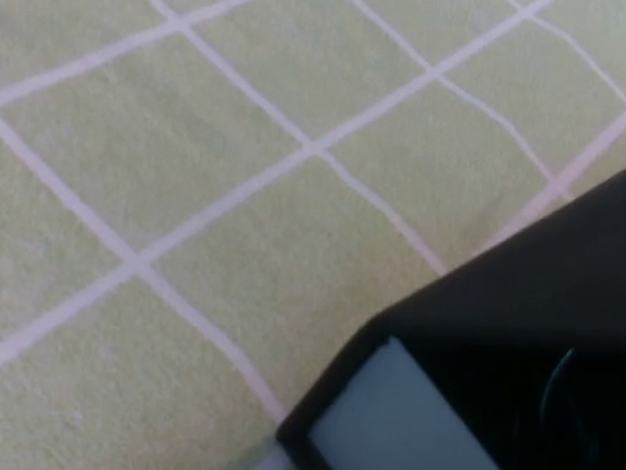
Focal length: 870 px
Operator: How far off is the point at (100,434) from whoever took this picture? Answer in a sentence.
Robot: In camera coordinates, the point at (100,434) has a depth of 0.127 metres.
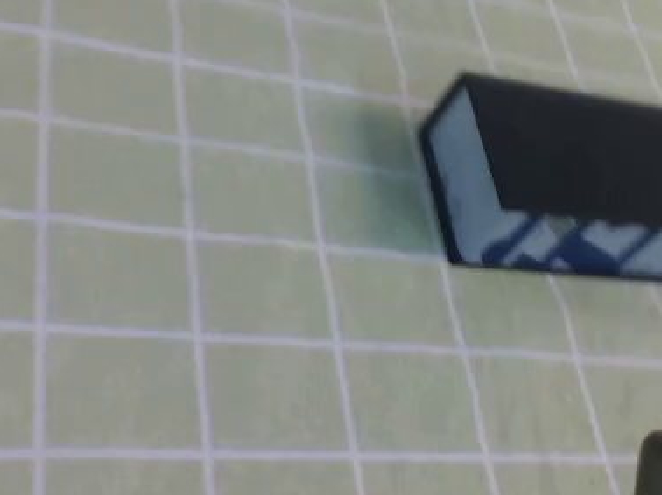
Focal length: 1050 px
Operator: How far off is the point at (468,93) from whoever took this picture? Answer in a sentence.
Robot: In camera coordinates, the point at (468,93) has a depth of 0.392 metres.
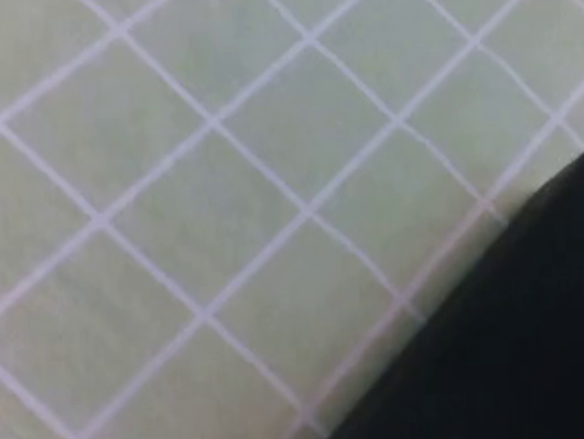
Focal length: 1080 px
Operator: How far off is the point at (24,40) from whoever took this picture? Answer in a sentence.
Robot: In camera coordinates, the point at (24,40) has a depth of 0.310 metres.
